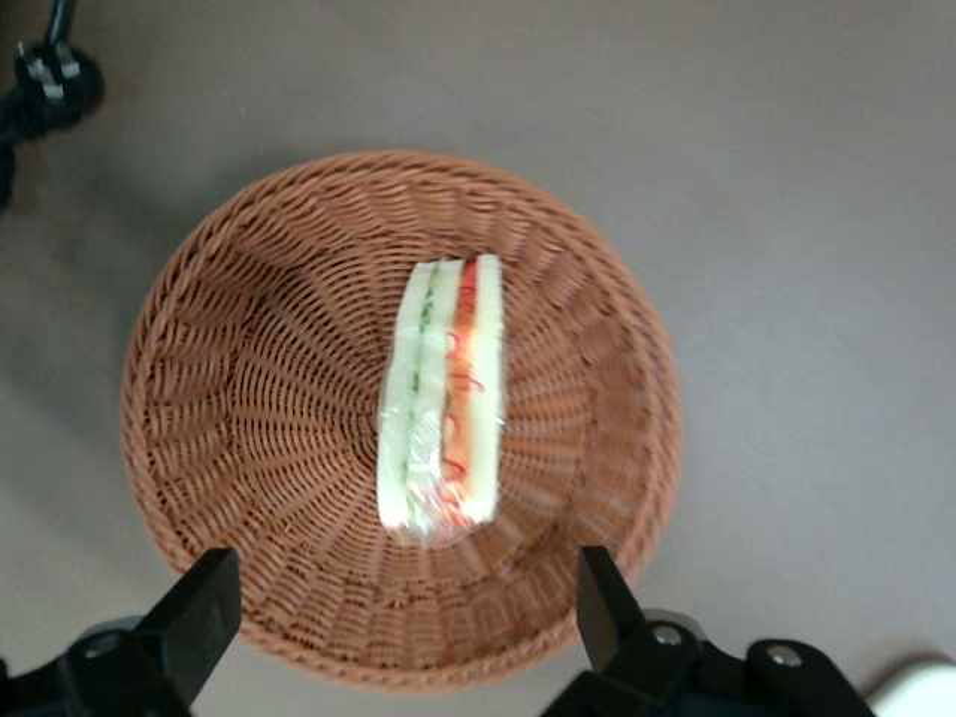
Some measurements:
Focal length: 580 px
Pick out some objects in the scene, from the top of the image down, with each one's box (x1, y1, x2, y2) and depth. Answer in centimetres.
1. brown wicker basket: [122, 151, 681, 692], 33.6 cm
2. wrapped sandwich: [378, 255, 505, 545], 24.5 cm

